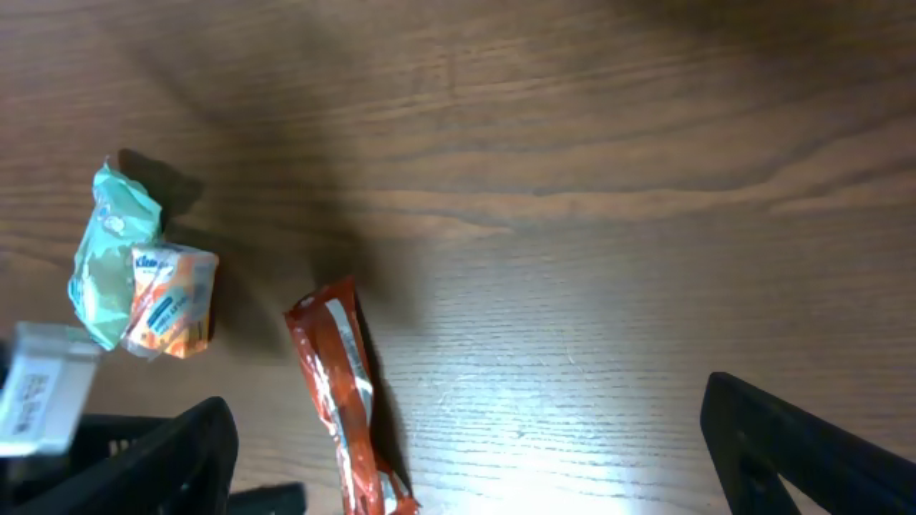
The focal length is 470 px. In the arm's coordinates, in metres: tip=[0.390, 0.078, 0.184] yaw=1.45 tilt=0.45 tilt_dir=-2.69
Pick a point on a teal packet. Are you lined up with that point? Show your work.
Teal packet: at (123, 245)
Going straight down, the gripper lands at: (535, 297)
Error right in the picture ~ -0.273 m
Error up in the picture ~ 0.029 m
Picture right, in the arm's axes = (cos(yaw), sin(yaw)) = (cos(1.45), sin(1.45)) = (0.121, 0.993)
Picture up, in the arm's axes = (-sin(yaw), cos(yaw)) = (-0.993, 0.121)
Move = error right * picture right + error up * picture up = -0.273 * (0.121, 0.993) + 0.029 * (-0.993, 0.121) = (-0.062, -0.268) m
Target = tip + move = (0.390, 0.078) + (-0.062, -0.268) = (0.328, -0.190) m
Distance to move = sqrt((-0.062)**2 + (-0.268)**2) = 0.275 m
Lined up (within 0.02 m)? 0.275 >= 0.02, so no
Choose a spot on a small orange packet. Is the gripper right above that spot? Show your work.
Small orange packet: at (171, 299)
Going straight down, the gripper lands at: (535, 297)
Error right in the picture ~ -0.240 m
Error up in the picture ~ -0.007 m
Picture right, in the arm's axes = (cos(yaw), sin(yaw)) = (cos(1.45), sin(1.45)) = (0.121, 0.993)
Picture up, in the arm's axes = (-sin(yaw), cos(yaw)) = (-0.993, 0.121)
Move = error right * picture right + error up * picture up = -0.240 * (0.121, 0.993) + (-0.007) * (-0.993, 0.121) = (-0.022, -0.239) m
Target = tip + move = (0.390, 0.078) + (-0.022, -0.239) = (0.368, -0.161) m
Distance to move = sqrt((-0.022)**2 + (-0.239)**2) = 0.240 m
Lined up (within 0.02 m)? 0.240 >= 0.02, so no
